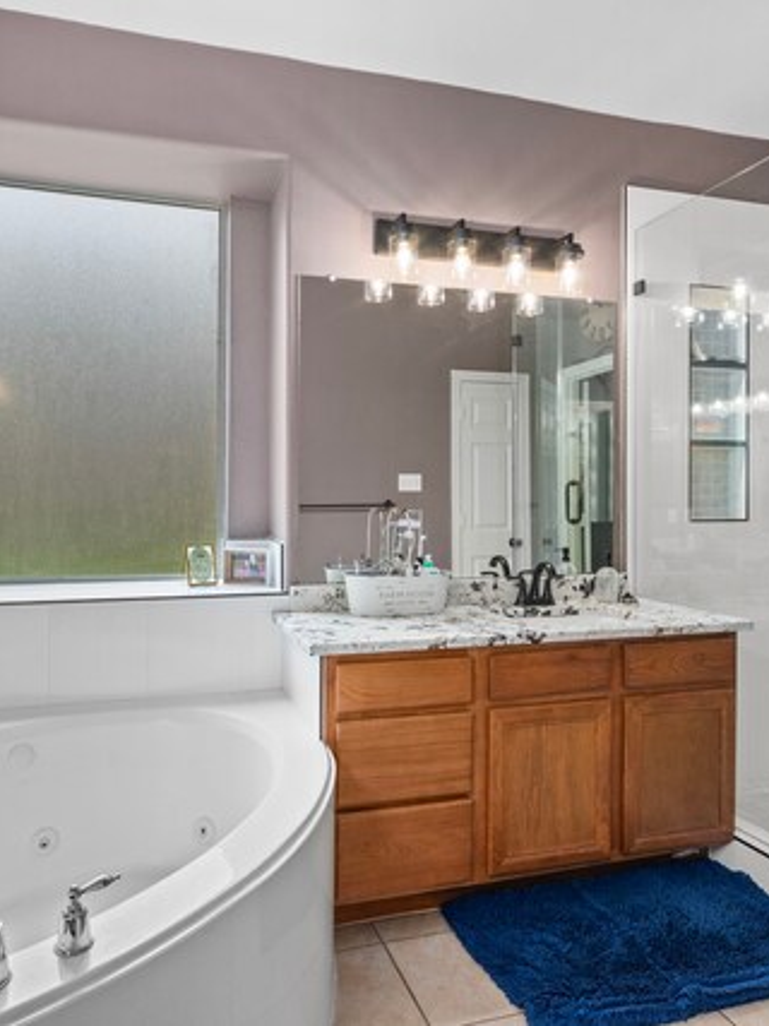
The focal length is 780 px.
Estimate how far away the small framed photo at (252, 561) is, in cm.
282.6
